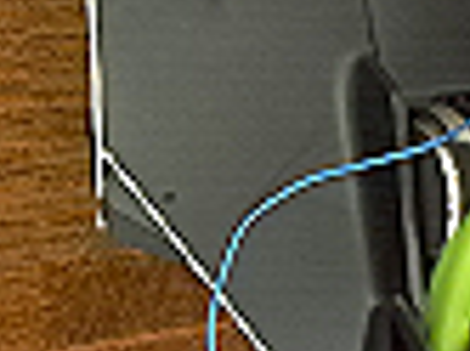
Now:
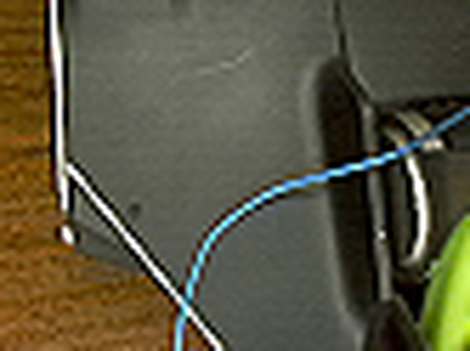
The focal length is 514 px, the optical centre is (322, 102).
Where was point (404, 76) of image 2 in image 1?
[432, 70]
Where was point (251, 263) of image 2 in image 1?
[283, 251]
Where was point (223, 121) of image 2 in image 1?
[255, 112]
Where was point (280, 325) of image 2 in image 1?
[310, 313]
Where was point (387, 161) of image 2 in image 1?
[418, 154]
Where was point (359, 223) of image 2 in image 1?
[388, 212]
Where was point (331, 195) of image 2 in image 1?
[360, 185]
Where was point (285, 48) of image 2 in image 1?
[316, 40]
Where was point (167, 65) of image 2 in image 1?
[200, 56]
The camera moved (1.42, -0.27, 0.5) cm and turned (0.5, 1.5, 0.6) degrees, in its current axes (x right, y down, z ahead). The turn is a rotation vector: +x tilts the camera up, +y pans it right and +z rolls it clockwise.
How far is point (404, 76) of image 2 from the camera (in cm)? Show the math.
In image 1: (432, 70)
Lens distortion: small
Corrected for the turn = (432, 70) rotated by (-0.5, -1.5, -0.6) degrees = (418, 74)
Disparity in x = 418 − 404 = 14 px
Pixels from centre = 418 − 322 = 96 px
Depth = (focal length × move right − pixels from centre × move ahead) ÷ disparity = (514 × 1.42 − 96 × 0.5) ÷ 14 = (729.88 − 48) ÷ 14 = 681.88 ÷ 14 = 48.7 cm
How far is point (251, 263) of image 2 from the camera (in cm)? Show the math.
In image 1: (283, 251)
Lens distortion: small
Corrected for the turn = (283, 251) rotated by (-0.5, -1.5, -0.6) degrees = (271, 257)
Disparity in x = 271 − 251 = 20 px
Pixels from centre = 271 − 322 = -51 px
Depth = (focal length × move right − pixels from centre × move ahead) ÷ disparity = (514 × 1.42 − (-51) × 0.5) ÷ 20 = (729.88 − (-25.5)) ÷ 20 = 755.38 ÷ 20 = 37.8 cm
